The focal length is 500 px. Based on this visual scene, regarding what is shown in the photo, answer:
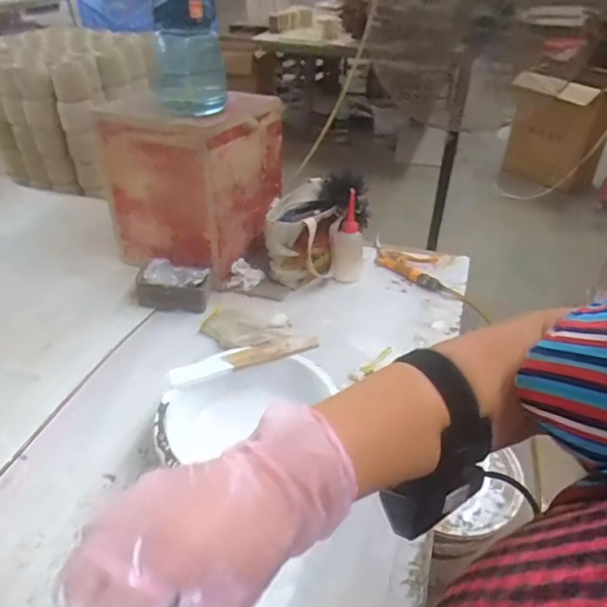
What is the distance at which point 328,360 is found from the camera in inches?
31.16

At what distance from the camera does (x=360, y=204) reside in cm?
98.7

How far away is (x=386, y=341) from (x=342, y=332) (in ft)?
0.247

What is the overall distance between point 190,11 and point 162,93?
0.134 m

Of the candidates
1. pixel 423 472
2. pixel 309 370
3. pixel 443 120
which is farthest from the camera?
pixel 443 120

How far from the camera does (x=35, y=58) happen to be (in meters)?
2.131

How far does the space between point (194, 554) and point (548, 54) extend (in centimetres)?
283.8

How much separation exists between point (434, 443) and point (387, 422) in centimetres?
2.9

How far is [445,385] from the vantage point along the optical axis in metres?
0.316

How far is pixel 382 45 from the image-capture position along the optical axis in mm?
2608

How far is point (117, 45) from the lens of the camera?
2512 millimetres

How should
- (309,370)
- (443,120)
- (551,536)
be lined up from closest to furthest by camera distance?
(551,536)
(309,370)
(443,120)

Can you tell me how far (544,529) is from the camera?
0.230 meters

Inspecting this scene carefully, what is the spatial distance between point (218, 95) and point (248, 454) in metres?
0.741

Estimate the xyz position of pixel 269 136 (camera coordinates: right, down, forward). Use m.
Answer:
(-0.065, -0.321, 0.954)

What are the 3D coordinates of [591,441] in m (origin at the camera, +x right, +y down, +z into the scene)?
(0.140, 0.067, 0.241)

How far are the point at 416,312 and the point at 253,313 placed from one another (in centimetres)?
29.6

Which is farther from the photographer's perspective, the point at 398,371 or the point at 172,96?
the point at 172,96

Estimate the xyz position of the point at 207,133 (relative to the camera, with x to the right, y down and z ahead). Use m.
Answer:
(-0.159, -0.284, 0.828)

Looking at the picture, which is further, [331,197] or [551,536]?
[331,197]

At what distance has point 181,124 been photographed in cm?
82.8

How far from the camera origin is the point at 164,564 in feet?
0.651

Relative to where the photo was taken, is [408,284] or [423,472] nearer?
[423,472]
